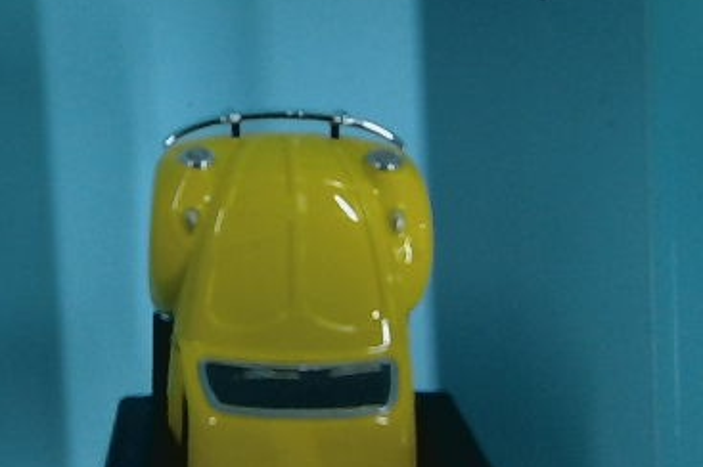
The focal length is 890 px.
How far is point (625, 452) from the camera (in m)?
0.229
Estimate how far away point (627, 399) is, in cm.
22.8
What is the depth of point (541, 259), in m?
0.226
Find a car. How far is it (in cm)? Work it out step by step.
Pixel: (292, 316)
Endpoints: (169, 348), (410, 348)
Apparent span = 410 − 169 = 241 px
Actual span ≈ 3.7 cm
Distance from the camera = focal length × actual span / apparent span = 890 × 3.7 / 241 = 13.7 cm
